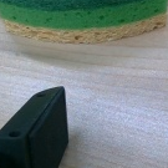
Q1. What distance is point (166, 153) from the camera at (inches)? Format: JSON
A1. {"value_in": 3.9}

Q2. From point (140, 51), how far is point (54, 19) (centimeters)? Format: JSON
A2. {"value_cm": 4.1}

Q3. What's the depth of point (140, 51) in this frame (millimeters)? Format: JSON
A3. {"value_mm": 126}

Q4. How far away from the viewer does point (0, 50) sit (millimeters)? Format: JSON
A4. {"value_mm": 137}

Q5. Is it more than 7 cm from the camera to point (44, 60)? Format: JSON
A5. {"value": true}

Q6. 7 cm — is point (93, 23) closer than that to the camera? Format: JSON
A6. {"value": false}

